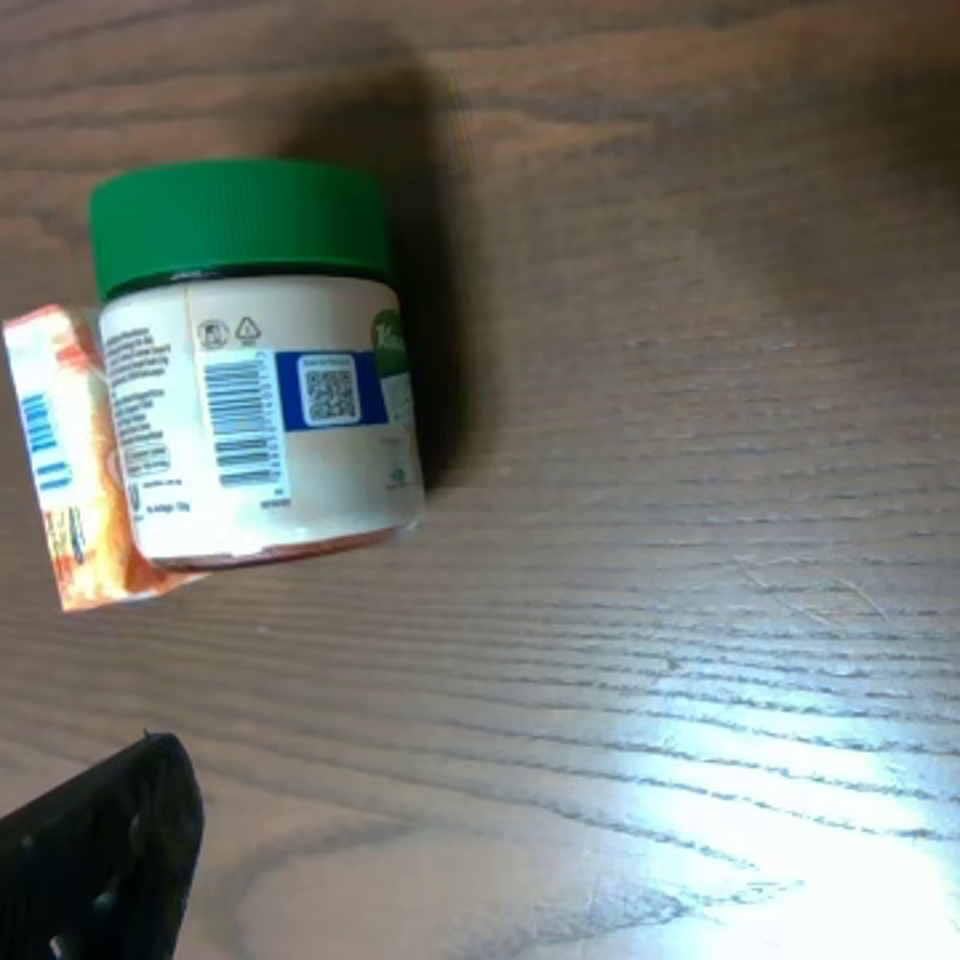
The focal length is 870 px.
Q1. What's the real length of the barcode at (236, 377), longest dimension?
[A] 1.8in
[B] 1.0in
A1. B

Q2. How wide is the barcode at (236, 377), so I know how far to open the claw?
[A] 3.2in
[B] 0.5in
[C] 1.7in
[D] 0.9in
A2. B

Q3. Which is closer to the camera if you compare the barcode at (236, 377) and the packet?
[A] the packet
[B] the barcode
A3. B

